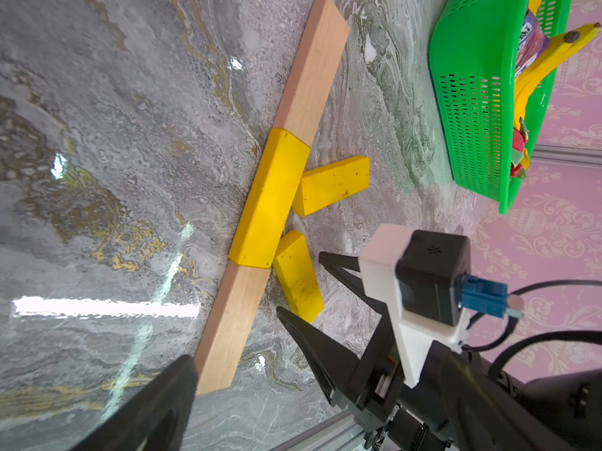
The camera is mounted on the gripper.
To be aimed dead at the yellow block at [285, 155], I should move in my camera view up.
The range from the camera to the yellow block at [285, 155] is 17.5 centimetres.
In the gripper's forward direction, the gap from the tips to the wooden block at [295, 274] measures 11.1 centimetres.
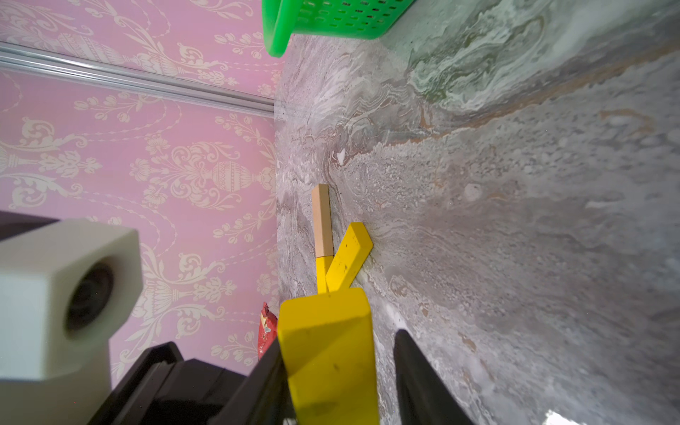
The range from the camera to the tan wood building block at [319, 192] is 31.8 centimetres.
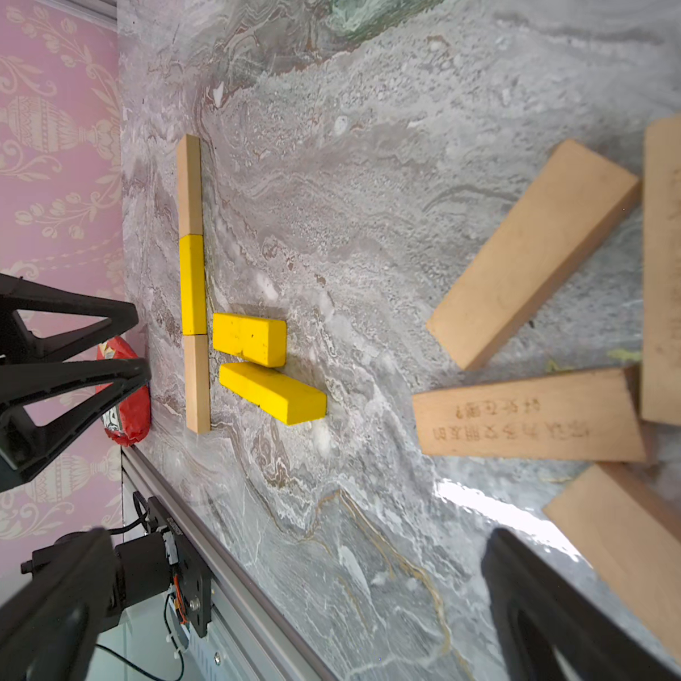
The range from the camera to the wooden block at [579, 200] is 11.5 centimetres.
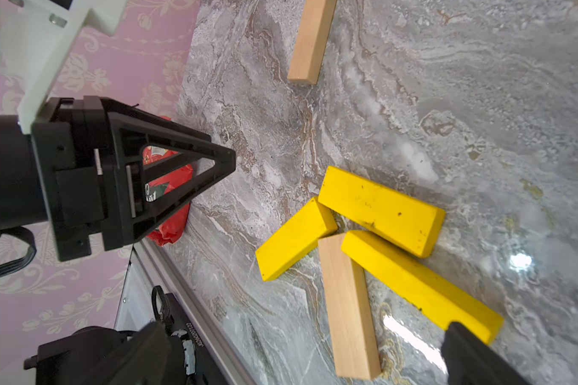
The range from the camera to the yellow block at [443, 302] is 14.6 centimetres.
